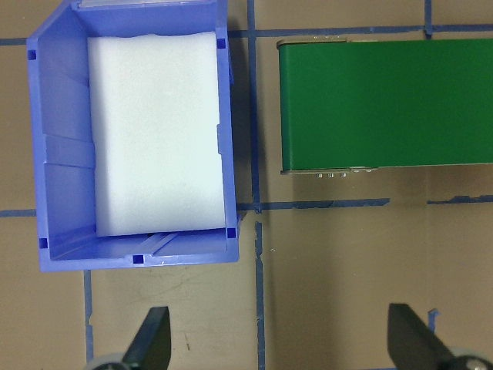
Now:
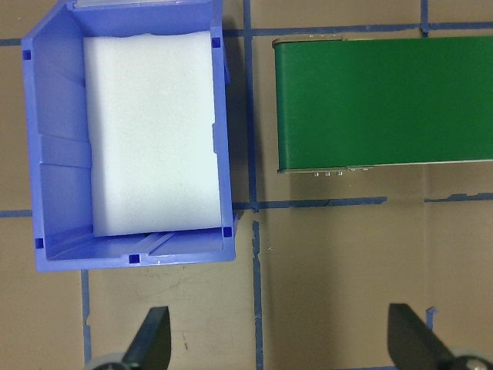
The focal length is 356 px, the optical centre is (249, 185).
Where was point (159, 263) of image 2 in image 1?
[162, 263]
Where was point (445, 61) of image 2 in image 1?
[449, 63]
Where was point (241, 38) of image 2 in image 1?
[245, 39]
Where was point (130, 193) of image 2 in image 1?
[133, 194]
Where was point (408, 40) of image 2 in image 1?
[411, 42]
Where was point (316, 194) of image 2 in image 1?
[319, 195]
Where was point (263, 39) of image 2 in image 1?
[266, 40]
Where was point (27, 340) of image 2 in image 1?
[29, 339]
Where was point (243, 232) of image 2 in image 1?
[245, 233]
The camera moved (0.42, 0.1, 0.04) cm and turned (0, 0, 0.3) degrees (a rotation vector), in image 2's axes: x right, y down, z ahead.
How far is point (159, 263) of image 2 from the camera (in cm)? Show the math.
Match in image 1: (162, 263)
Lens distortion: small
Corrected for the turn = (162, 263) rotated by (0, 0, -0.3) degrees = (162, 263)
Shift in x = 162 − 159 = 3 px, too small to triangulate
Estimated depth ≈ 35.2 cm
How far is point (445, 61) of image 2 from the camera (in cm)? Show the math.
Match in image 1: (449, 63)
Lens distortion: small
Corrected for the turn = (449, 63) rotated by (0, 0, -0.3) degrees = (448, 62)
Shift in x = 448 − 445 = 3 px, too small to triangulate
Estimated depth ≈ 41.7 cm
